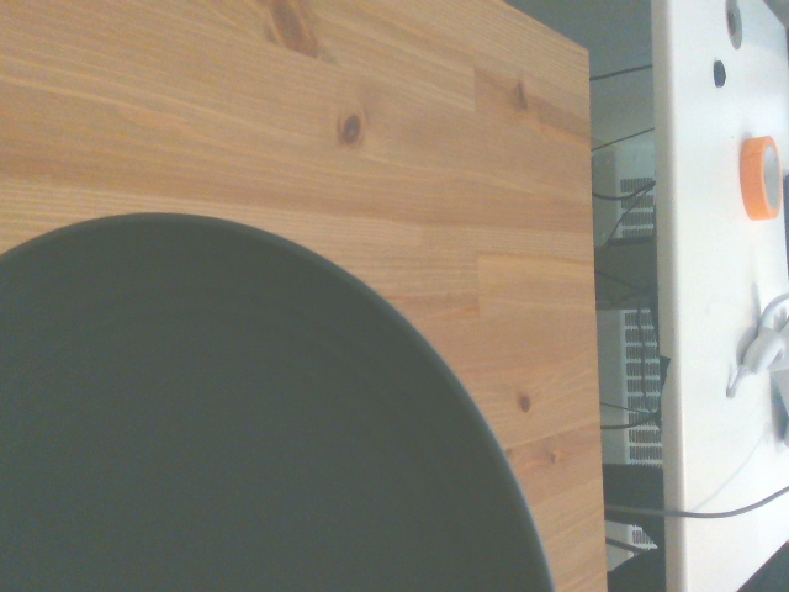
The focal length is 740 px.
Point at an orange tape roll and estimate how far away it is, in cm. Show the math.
Position in the image: (761, 176)
Edge pixels: (755, 137), (766, 220)
Apparent size = sqrt((766 - 755)^2 + (220 - 137)^2) = 84 px
Physical size: about 10.7 cm
Distance from the camera = focal length * physical size / apparent size = 740 * 10.7 / 84 = 94.3 cm
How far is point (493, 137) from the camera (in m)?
0.525
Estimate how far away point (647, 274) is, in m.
0.980
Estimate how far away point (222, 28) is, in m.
0.345
